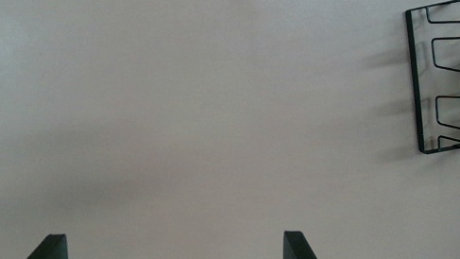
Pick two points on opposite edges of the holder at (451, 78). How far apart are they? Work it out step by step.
True size ≈ 23.0 cm
Edges: (452, 0), (452, 149)
Apparent size = 149 − 0 = 149 px
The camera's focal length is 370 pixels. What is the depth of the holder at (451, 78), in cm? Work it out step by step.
Distance from the camera = focal length × true size ÷ apparent size = 370 × 23.0 ÷ 149 = 57.1 cm
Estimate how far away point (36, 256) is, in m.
0.129
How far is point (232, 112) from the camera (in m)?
0.557
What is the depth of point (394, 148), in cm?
57.4
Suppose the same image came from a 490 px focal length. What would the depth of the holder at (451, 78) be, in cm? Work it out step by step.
Distance from the camera = focal length × true size ÷ apparent size = 490 × 23.0 ÷ 149 = 75.6 cm
